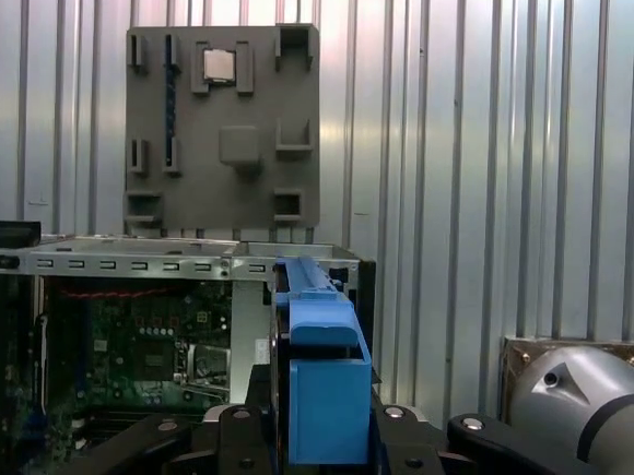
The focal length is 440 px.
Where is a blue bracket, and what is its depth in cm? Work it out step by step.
Location: (329, 388)
Opposite edges: (290, 363), (369, 357)
Apparent size = √((369 - 290)² + (363 - 357)²) = 79 px
True size ≈ 2.1 cm
Depth = focal length × true size / apparent size = 440 × 2.1 / 79 = 11.7 cm
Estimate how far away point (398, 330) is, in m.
0.479
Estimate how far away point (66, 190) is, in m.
0.474
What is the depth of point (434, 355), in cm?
48.0
